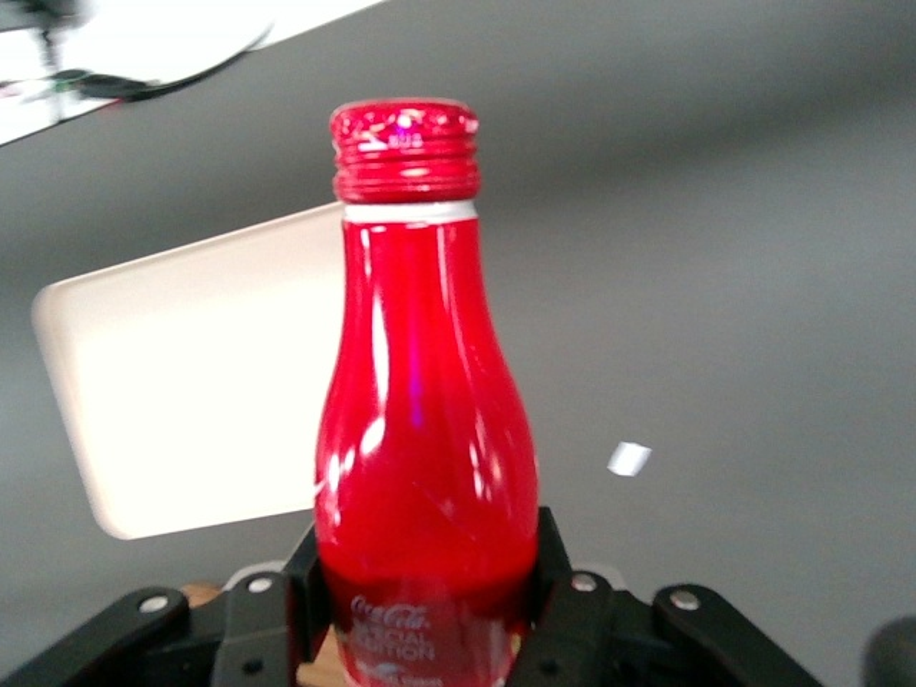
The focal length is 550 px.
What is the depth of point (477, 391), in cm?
10.4
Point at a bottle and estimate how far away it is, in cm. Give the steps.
Location: (427, 468)
Opposite edges: (328, 393), (517, 393)
Span in the image = 517 − 328 = 189 px
True span ≈ 3.8 cm
Depth = focal length × true span / span in the image = 550 × 3.8 / 189 = 11.1 cm
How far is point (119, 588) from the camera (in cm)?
55.2
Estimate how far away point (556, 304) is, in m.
0.457
